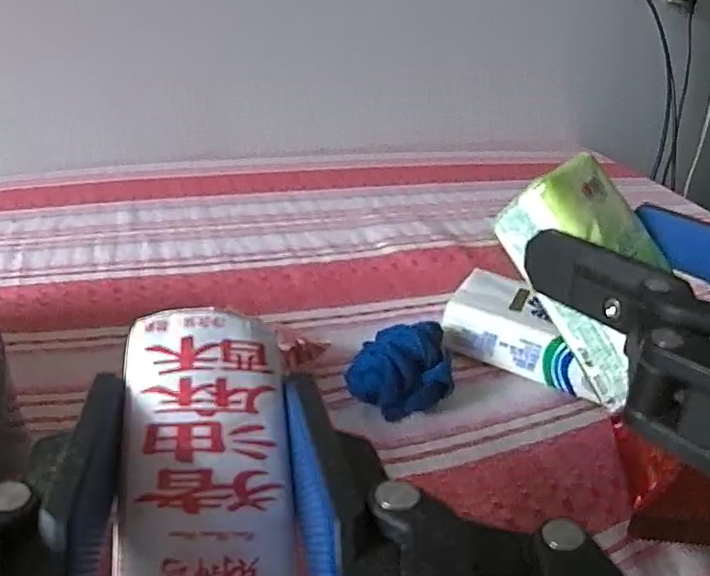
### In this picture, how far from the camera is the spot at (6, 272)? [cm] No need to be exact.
29 centimeters

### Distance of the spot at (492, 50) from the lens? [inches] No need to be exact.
23 inches

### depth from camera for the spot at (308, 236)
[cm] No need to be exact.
37 centimeters

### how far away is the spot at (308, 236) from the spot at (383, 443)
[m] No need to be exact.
0.19 meters

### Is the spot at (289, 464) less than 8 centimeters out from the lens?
Nope

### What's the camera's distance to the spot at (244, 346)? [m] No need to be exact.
0.12 meters

